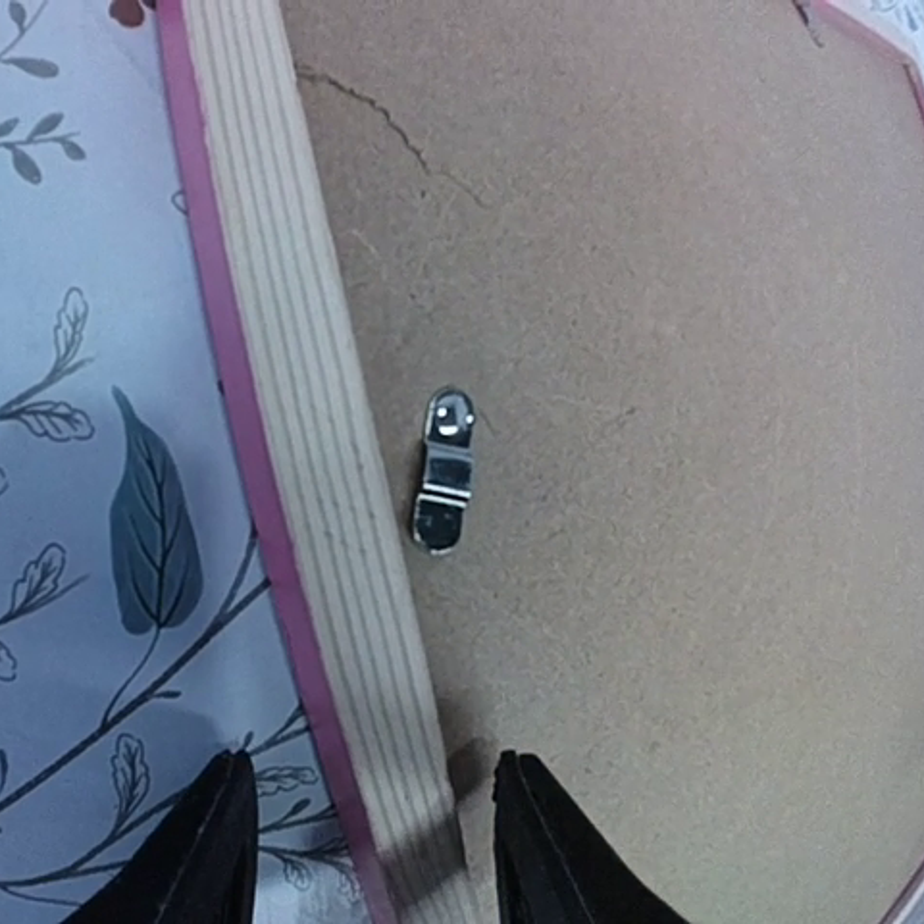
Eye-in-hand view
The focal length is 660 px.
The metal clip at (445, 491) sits 3.7 inches from the camera.
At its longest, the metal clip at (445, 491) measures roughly 1.0 inches.
